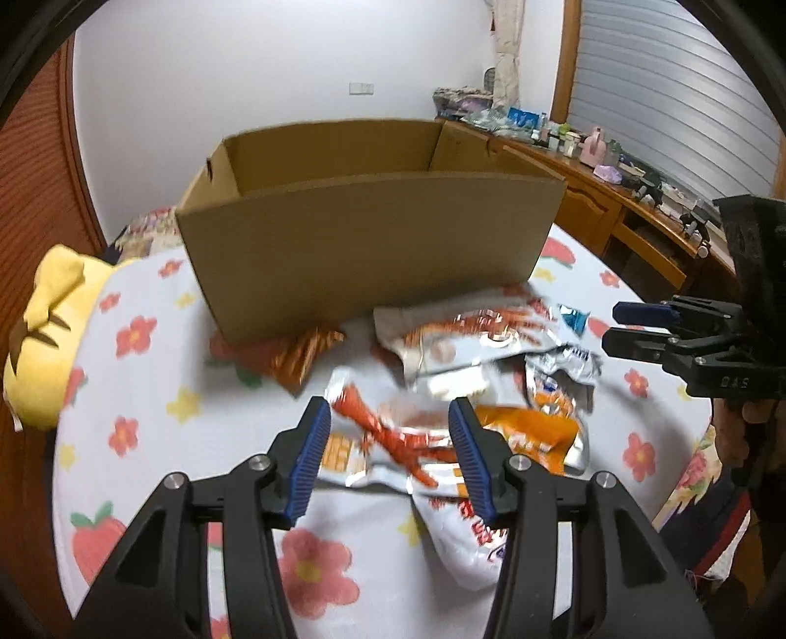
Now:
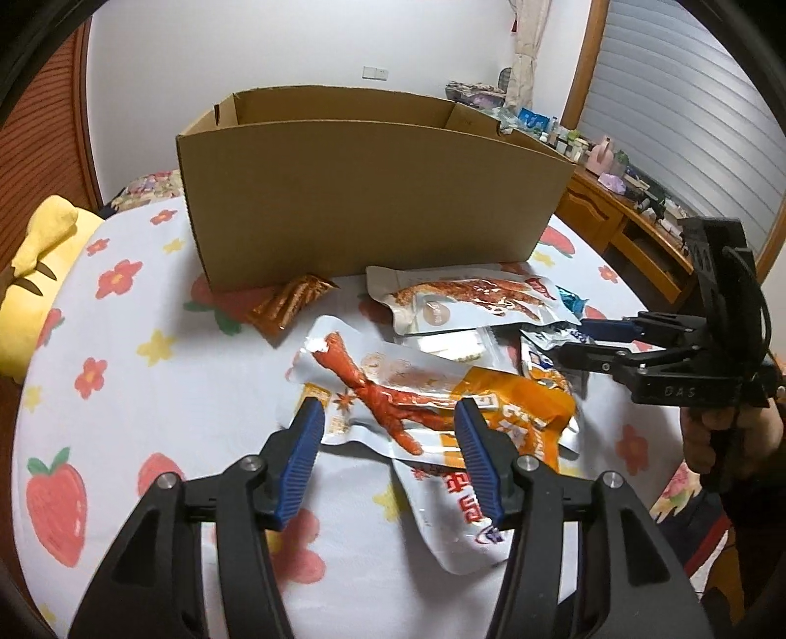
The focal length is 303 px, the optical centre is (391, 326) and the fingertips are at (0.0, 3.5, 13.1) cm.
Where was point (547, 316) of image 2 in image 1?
[548, 341]
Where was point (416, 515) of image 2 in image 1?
[435, 541]
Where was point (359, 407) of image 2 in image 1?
[378, 450]
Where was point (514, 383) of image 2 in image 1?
[519, 412]
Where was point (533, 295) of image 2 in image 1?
[534, 321]
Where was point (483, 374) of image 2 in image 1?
[489, 409]
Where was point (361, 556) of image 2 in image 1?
[388, 579]
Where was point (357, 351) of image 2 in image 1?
[372, 399]
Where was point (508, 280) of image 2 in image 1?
[510, 307]
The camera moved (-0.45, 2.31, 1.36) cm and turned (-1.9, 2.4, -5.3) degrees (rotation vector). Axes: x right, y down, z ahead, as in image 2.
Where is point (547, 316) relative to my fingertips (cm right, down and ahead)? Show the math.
In image 1: (548, 341)
Lens distortion: too large to triangulate
Depth ≈ 21.3 cm
Right of the camera ≈ 12.1 cm
Down from the camera ≈ -0.8 cm
Offset = (right, down, depth) - fingertips = (12.1, -0.8, 21.3) - (0.0, 3.5, 13.1) = (12.1, -4.3, 8.2) cm
Would closing now pinch that exact spot? no
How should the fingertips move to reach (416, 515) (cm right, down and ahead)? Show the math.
In image 1: (435, 541)
Lens distortion: noticeable, but triangulation still works here
With the camera's turn undone = (435, 541) rotated by (1.9, -2.4, 5.3) degrees = (402, 528)
Parallax in x = 402 - 416 = -14 px
Pixels from centre = 402 - 391 = 11 px
Depth = (focal length × move right - pixels from centre × move ahead) / parallax = (303 × (-0.45) - 11 × 1.36) / (-14) = (-136.35 - 14.96) / (-14) = -151.31 / (-14) = 10.8 cm
Right of the camera ≈ 1.1 cm
Down from the camera ≈ 7.9 cm
Offset = (right, down, depth) - fingertips = (1.1, 7.9, 10.8) - (0.0, 3.5, 13.1) = (1.1, 4.4, -2.3) cm
Would closing now pinch that exact spot? no
